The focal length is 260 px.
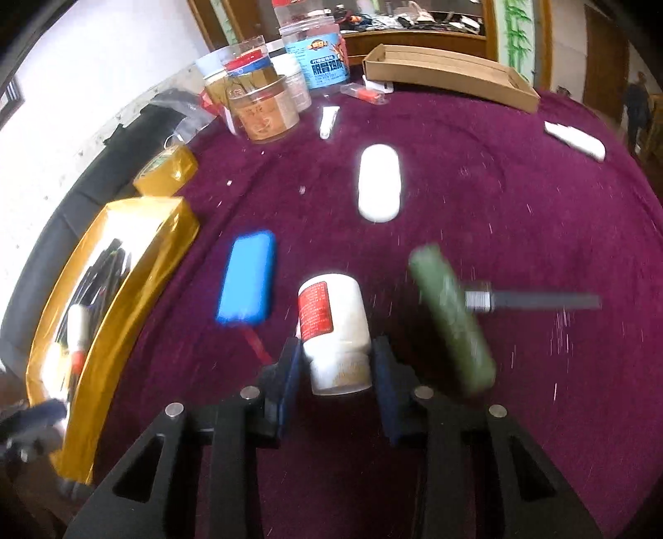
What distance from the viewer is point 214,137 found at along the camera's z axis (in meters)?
0.395

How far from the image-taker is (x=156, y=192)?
0.298m

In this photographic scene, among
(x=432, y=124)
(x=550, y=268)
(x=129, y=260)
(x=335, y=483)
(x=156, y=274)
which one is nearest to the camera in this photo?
(x=335, y=483)

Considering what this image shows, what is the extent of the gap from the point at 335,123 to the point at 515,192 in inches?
9.67

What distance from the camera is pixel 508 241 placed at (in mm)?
155

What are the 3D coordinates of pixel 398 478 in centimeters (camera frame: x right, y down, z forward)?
(3.3, 10.2, 9.8)

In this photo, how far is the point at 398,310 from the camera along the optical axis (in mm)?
150

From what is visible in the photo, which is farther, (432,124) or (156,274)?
(432,124)

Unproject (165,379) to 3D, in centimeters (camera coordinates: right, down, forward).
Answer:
(-13.0, 7.7, 15.5)

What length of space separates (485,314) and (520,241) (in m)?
0.072

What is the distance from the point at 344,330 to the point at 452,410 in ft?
0.191

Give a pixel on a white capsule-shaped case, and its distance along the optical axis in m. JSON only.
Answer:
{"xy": [378, 183], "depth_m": 0.176}

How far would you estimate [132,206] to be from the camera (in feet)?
0.820

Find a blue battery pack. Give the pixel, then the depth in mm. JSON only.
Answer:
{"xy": [249, 275], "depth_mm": 168}

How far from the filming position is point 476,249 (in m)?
0.159

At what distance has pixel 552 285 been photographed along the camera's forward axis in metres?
0.129

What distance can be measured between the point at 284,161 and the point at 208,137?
271mm

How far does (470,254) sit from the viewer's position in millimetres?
158

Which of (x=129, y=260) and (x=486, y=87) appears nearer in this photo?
(x=129, y=260)

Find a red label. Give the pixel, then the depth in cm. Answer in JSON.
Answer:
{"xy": [315, 310], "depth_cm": 11.8}
